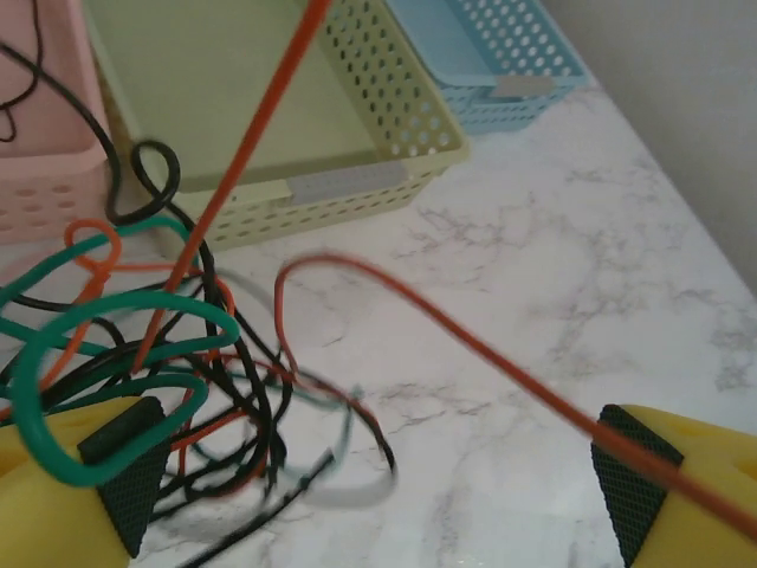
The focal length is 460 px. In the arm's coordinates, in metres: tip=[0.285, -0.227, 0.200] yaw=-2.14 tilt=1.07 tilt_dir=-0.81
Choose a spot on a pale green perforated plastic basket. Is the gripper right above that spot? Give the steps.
Pale green perforated plastic basket: pixel (363, 130)
Where the gripper would land: (239, 493)
Gap right in the picture: about 0.057 m
Gap up in the picture: about 0.288 m
Picture right, in the arm's axes = (cos(yaw), sin(yaw)) = (cos(-2.14), sin(-2.14)) = (-0.539, -0.842)
Picture up, in the arm's axes = (-sin(yaw), cos(yaw)) = (0.842, -0.539)
Move = gap right * picture right + gap up * picture up = 0.057 * (-0.539, -0.842) + 0.288 * (0.842, -0.539) = (0.212, -0.203) m
New position = tip + move = (0.285, -0.227) + (0.212, -0.203) = (0.497, -0.430) m
Length of the move = sqrt(0.212^2 + (-0.203)^2) = 0.294 m
Lined up (within 0.02 m)? 0.294 >= 0.02, so no
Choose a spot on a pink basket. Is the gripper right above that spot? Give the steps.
Pink basket: pixel (53, 170)
Where the gripper would land: (239, 493)
Gap right in the picture: about -0.111 m
Gap up in the picture: about 0.116 m
Picture right, in the arm's axes = (cos(yaw), sin(yaw)) = (cos(-2.14), sin(-2.14)) = (-0.539, -0.842)
Picture up, in the arm's axes = (-sin(yaw), cos(yaw)) = (0.842, -0.539)
Move = gap right * picture right + gap up * picture up = -0.111 * (-0.539, -0.842) + 0.116 * (0.842, -0.539) = (0.158, 0.031) m
New position = tip + move = (0.285, -0.227) + (0.158, 0.031) = (0.443, -0.196) m
Length of the move = sqrt(0.158^2 + 0.031^2) = 0.161 m
Lined up (within 0.02 m)? 0.161 >= 0.02, so no
